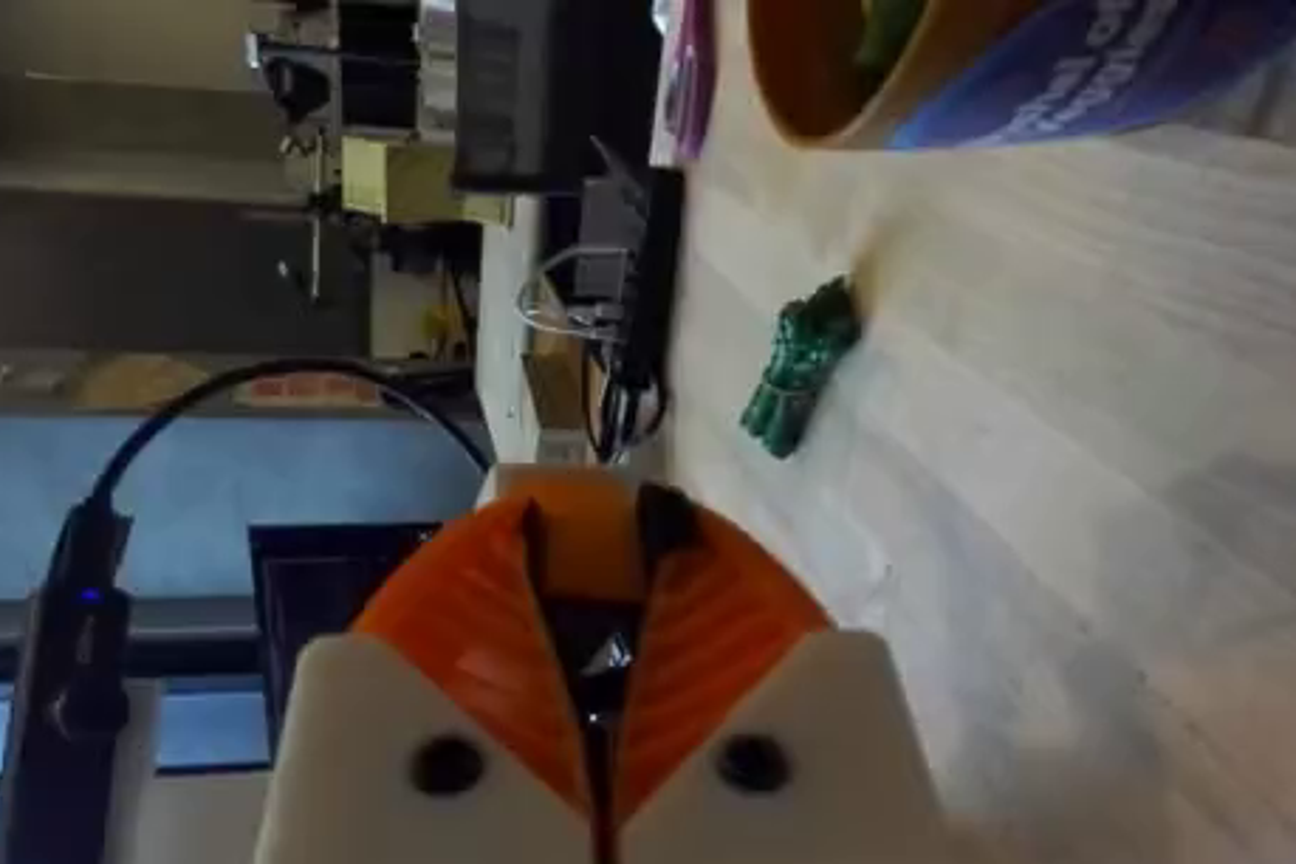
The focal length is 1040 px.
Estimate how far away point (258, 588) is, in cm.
227.1
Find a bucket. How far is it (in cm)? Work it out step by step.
Location: (1015, 72)
Edge pixels: (758, 74), (1243, 74)
Span in the image = 1243 - 758 = 485 px
Actual span ≈ 12.1 cm
Depth = focal length · actual span / span in the image = 1040 · 12.1 / 485 = 25.9 cm
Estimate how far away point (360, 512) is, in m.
3.838
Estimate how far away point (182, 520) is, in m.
3.605
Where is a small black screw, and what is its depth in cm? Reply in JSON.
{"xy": [752, 758], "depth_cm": 12.7}
